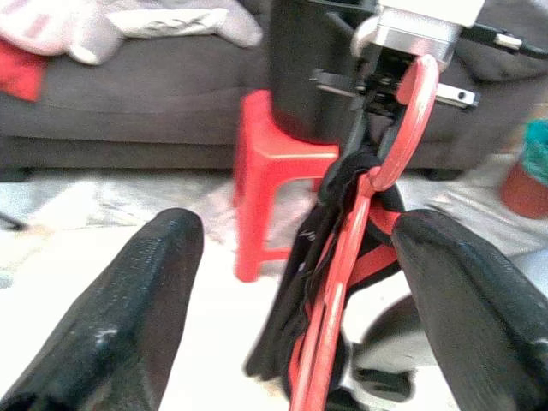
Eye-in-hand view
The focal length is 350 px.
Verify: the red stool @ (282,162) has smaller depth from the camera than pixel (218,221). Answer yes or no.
yes
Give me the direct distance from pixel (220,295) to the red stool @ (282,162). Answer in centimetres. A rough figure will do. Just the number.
41
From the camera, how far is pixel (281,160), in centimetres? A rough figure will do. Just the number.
74
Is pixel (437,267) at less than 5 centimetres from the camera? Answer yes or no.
no
